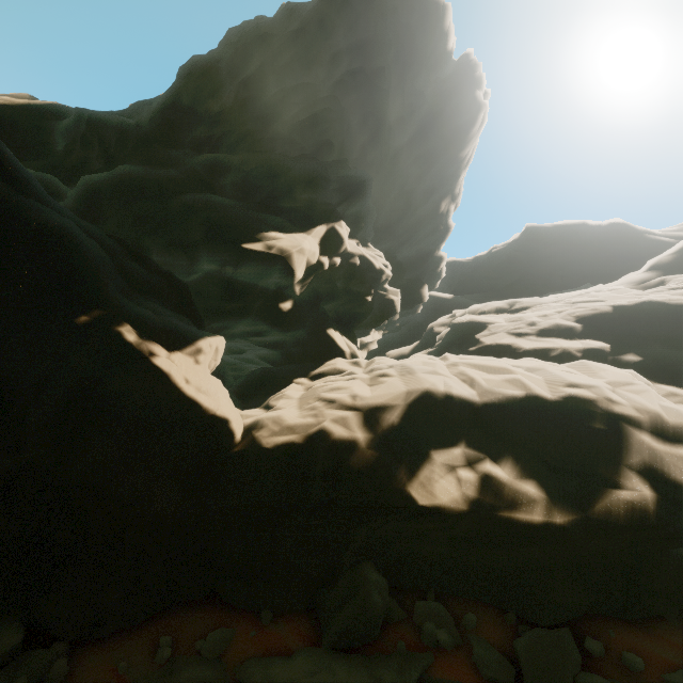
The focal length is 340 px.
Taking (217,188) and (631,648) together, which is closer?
(631,648)

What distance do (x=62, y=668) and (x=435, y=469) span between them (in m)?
7.88

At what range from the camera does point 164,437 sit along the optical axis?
308 inches

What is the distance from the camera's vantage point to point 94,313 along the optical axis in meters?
7.02

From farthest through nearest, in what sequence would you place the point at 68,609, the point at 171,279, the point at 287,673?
1. the point at 171,279
2. the point at 68,609
3. the point at 287,673

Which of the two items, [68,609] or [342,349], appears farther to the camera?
[342,349]

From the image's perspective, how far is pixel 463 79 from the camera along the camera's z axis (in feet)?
75.9

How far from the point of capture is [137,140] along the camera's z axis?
55.0 ft

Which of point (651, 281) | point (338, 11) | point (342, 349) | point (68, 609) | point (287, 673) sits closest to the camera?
point (287, 673)

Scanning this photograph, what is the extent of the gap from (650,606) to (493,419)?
440 cm

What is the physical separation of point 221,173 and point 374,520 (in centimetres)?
1409

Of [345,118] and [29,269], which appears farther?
[345,118]

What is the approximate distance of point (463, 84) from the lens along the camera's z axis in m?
23.0

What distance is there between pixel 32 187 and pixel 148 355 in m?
4.94

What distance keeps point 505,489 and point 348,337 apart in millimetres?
9298

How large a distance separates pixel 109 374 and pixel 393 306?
12814mm

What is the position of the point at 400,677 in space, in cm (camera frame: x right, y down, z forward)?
(103, 581, 591)

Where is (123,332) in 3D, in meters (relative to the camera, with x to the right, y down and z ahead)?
(-4.44, -0.18, 6.95)

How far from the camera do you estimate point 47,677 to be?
610cm

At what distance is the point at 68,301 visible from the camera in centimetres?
686

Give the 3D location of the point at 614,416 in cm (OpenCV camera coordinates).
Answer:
(687, 190, 861)

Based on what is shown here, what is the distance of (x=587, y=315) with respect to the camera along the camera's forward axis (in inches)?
634

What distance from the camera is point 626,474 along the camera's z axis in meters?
7.32
